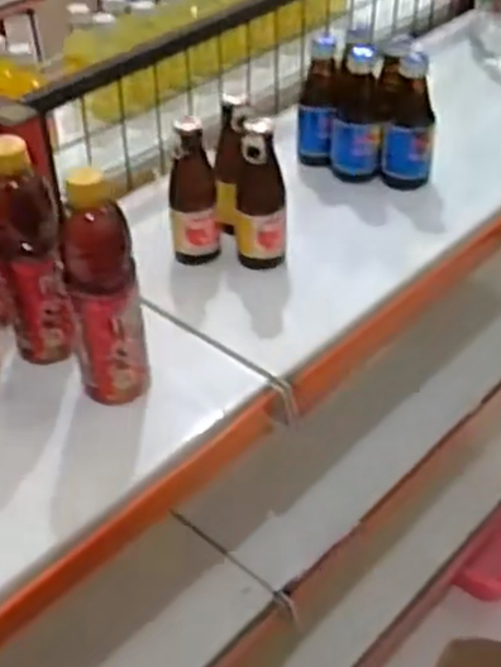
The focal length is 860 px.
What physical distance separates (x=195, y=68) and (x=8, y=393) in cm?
44.0

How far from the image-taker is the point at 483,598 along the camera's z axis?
166.0cm

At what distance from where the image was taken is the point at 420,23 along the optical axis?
1239mm

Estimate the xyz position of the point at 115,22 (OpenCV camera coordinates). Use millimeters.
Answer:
(-163, -375, 1009)

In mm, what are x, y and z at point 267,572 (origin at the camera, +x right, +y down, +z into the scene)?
(16, 251, 913)

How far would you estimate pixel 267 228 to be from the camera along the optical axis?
30.59 inches

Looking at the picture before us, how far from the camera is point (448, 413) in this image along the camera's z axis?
1141 mm

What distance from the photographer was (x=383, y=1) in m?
1.15

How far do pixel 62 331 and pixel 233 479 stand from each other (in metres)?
0.48

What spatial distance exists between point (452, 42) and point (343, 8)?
249mm

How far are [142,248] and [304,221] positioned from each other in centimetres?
34.5

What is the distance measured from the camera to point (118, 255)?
0.61m

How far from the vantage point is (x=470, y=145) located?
1.28m

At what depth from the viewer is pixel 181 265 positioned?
818 millimetres

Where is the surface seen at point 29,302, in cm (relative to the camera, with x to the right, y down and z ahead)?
(-17.6, -2.5, 66.9)

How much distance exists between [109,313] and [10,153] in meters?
0.14

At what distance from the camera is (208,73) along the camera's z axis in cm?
95.6

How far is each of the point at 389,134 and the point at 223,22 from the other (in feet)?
0.72
